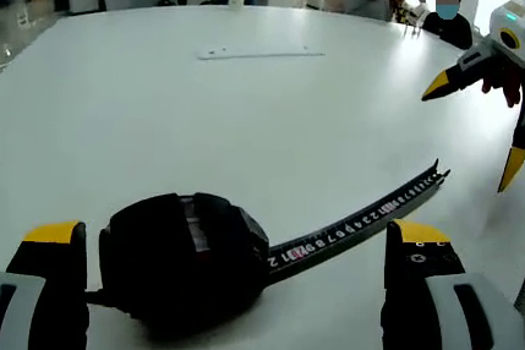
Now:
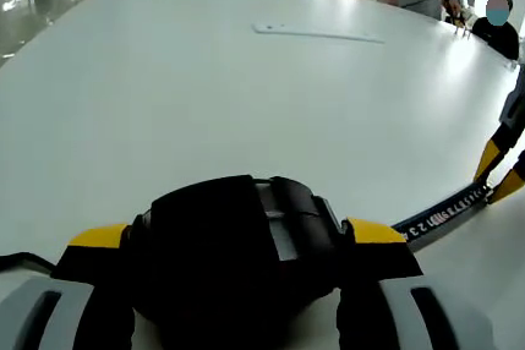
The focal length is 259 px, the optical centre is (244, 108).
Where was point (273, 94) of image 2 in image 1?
[217, 118]
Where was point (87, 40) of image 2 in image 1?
[47, 79]
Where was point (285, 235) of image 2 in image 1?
[201, 234]
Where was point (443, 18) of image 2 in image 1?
[392, 19]
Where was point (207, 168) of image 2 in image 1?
[160, 190]
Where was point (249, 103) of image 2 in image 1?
[194, 129]
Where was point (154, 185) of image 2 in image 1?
[118, 209]
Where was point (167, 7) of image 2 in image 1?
[118, 40]
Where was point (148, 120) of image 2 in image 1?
[107, 153]
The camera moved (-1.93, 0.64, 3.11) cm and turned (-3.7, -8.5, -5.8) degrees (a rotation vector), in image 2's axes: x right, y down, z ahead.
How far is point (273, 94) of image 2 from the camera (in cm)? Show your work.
In image 1: (217, 118)
Lens distortion: small
Corrected for the turn = (217, 118) rotated by (3.7, 8.5, 5.8) degrees = (255, 100)
Disparity in x = 255 - 273 = -18 px
Pixels from centre = 255 - 244 = 11 px
Depth = (focal length * move right - pixels from centre * move ahead) / disparity = (259 * (-1.93) - 11 * 3.11) / (-18) = (-499.87 - 34.21) / (-18) = -534.08 / (-18) = 29.7 cm
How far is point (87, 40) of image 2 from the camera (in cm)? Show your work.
In image 1: (47, 79)
Lens distortion: too large to triangulate
Depth ~ 37.9 cm
